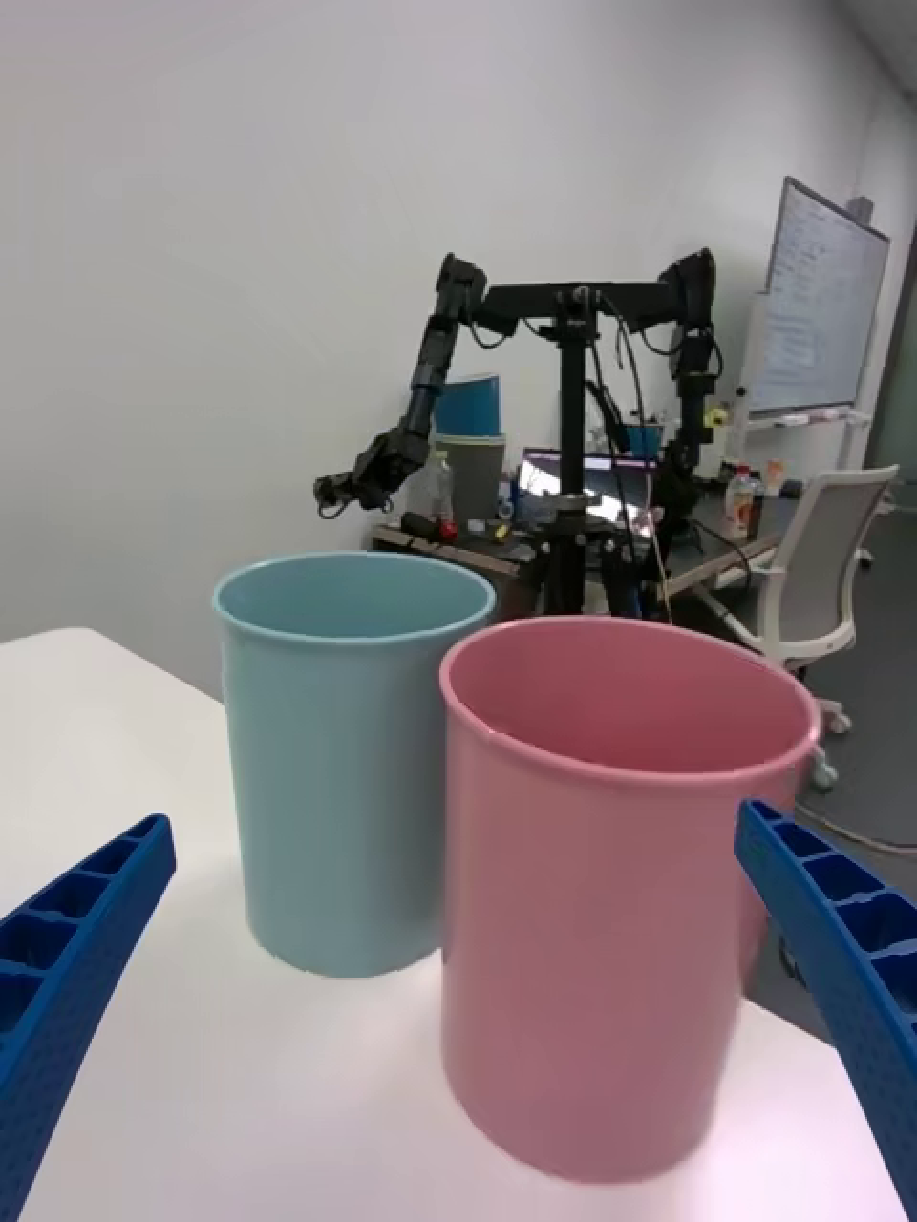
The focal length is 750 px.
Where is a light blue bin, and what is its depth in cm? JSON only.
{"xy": [344, 766], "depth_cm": 39.4}
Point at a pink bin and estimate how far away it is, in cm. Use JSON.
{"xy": [604, 898], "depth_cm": 28.2}
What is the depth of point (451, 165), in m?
1.935
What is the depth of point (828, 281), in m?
3.477
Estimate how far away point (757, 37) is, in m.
3.015
